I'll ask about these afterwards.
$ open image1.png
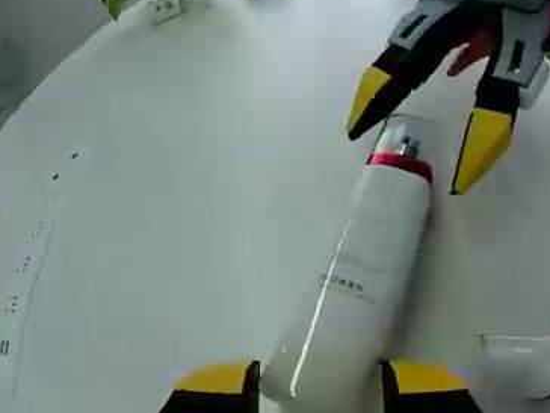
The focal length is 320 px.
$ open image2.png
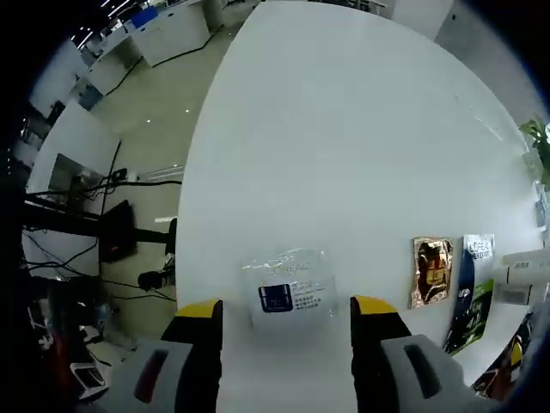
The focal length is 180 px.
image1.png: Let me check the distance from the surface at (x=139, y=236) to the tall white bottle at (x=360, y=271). 16.5 cm
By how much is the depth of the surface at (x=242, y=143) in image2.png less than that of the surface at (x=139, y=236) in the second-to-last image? 7.3 cm
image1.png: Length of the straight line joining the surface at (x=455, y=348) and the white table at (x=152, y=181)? 24.9 cm
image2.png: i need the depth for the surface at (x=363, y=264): 12.6 cm
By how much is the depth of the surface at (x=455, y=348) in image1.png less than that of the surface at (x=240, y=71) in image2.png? 4.6 cm
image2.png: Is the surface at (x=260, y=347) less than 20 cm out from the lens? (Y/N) Y
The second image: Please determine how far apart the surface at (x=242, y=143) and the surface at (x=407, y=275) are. 18.3 cm
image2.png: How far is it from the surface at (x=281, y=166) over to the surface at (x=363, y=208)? 7.3 cm
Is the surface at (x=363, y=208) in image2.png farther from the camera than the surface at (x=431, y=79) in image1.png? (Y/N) N
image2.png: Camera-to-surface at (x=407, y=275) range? 12.2 cm
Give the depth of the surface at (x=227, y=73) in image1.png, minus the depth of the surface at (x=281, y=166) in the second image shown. 21.1 cm
